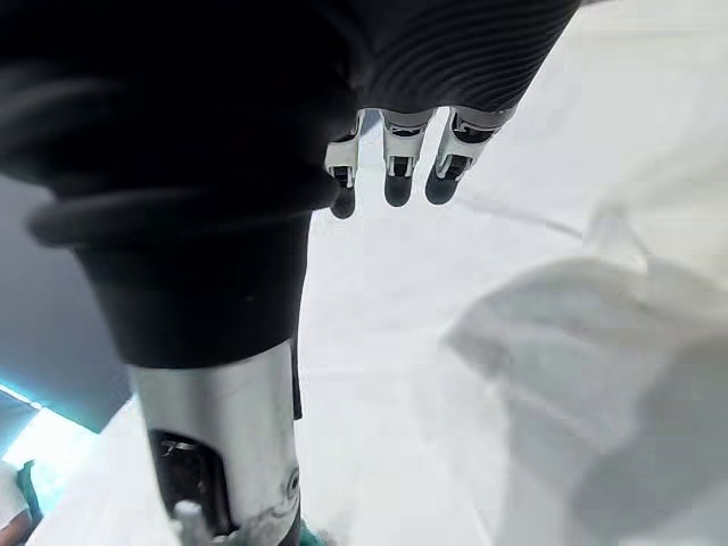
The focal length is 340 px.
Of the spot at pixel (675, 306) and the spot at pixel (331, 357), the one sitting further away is the spot at pixel (331, 357).
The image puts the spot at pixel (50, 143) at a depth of 43 mm.
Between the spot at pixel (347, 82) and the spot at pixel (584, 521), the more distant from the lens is the spot at pixel (584, 521).
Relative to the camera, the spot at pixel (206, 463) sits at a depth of 62 mm.
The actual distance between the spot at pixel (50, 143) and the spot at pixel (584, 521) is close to 167 mm.
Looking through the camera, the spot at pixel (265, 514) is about 69 mm away.
